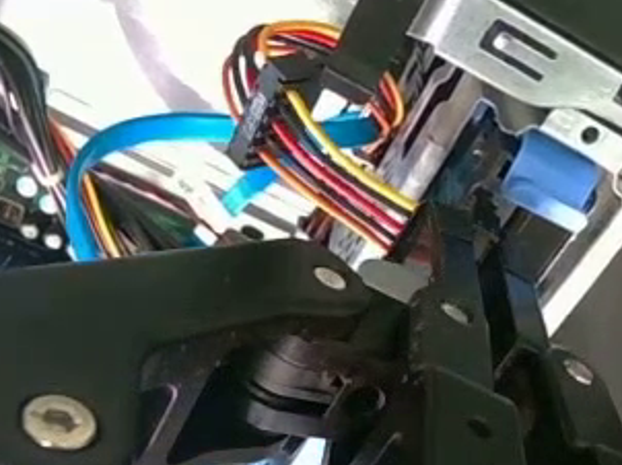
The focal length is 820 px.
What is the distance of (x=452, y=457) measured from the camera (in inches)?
3.15

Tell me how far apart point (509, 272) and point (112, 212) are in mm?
162

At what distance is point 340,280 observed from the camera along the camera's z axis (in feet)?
0.369

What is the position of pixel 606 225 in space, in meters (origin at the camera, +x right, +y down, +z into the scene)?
(0.058, -0.002, 0.157)

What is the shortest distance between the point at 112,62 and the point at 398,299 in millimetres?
228

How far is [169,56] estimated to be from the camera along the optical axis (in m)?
0.315

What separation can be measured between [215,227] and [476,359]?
167 mm

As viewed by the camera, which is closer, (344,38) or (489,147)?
(344,38)

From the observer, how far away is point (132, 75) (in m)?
0.319

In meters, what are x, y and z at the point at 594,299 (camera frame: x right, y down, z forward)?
(0.102, 0.024, 0.285)

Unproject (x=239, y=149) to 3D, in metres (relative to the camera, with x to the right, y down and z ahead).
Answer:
(-0.013, -0.015, 0.157)

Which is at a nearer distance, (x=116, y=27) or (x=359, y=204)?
(x=359, y=204)

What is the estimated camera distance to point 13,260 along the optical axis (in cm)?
32.1

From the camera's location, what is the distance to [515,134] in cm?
15.1

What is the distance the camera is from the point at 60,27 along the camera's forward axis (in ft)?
1.033

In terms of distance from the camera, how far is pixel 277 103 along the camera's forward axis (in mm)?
152

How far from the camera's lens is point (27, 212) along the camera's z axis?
1.065 ft

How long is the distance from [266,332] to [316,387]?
0.013 meters

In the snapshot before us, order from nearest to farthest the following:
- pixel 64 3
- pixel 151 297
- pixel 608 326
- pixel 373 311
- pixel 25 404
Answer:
pixel 25 404
pixel 151 297
pixel 373 311
pixel 608 326
pixel 64 3

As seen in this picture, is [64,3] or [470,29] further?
[64,3]

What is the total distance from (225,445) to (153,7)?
0.763ft

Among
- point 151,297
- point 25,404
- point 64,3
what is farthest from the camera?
point 64,3

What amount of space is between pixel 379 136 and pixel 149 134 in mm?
60
